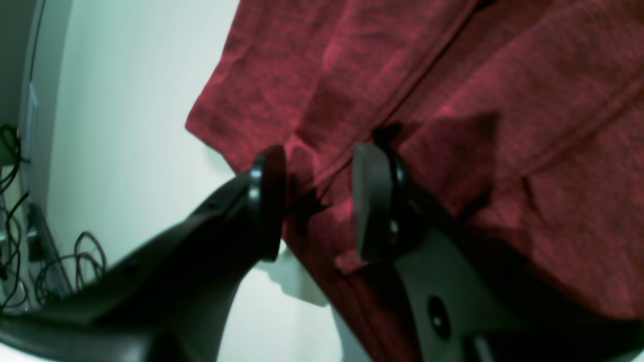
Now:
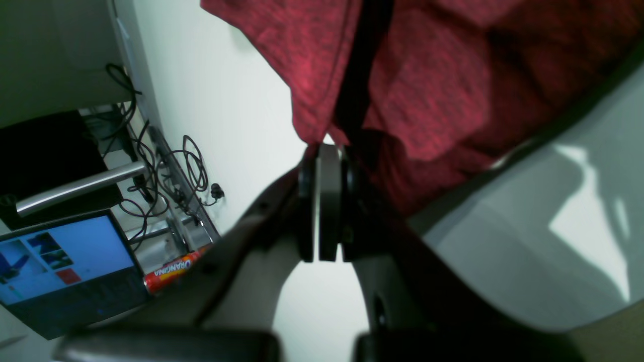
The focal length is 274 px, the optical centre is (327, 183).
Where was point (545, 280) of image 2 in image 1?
out of view
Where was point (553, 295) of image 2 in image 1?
out of view
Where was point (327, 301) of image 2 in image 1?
out of view
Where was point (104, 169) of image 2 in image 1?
out of view
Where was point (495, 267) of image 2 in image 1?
out of view
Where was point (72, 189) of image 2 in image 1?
out of view
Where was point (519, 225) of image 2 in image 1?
out of view
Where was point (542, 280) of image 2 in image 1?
out of view
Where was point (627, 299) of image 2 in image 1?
out of view
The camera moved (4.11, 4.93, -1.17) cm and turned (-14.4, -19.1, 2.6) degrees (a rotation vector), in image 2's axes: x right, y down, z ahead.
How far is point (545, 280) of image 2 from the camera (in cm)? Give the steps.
In image 1: out of view, so can't triangulate
Estimated depth ≈ 9.2 cm
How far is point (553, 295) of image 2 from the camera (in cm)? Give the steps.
In image 1: out of view, so can't triangulate
Estimated depth ≈ 9.2 cm
